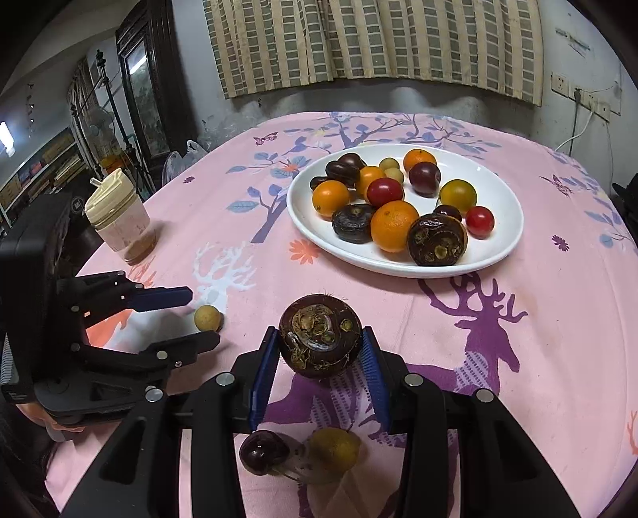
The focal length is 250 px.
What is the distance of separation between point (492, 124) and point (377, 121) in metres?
0.635

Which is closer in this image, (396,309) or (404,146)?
(396,309)

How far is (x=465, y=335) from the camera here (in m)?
0.148

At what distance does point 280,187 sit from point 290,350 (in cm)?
27.2

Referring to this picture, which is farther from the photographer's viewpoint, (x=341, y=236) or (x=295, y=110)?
(x=295, y=110)

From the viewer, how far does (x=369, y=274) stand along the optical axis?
201mm

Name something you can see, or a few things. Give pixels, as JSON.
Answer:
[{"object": "water chestnut", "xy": [320, 336]}, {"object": "plate", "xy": [499, 247]}]

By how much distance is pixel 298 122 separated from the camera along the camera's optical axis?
0.533 meters

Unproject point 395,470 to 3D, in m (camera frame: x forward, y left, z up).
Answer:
(0.101, -0.043, -0.114)

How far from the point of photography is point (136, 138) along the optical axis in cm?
126.9

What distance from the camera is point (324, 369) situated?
10.7 cm

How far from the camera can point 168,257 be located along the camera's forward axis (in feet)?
0.869

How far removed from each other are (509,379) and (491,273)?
96mm

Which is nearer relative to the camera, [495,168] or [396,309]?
[396,309]

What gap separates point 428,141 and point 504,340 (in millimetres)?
362

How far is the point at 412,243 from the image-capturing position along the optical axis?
0.156m

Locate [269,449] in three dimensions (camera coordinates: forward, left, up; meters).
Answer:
(0.105, 0.027, -0.095)

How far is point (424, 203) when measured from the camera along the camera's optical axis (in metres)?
0.251
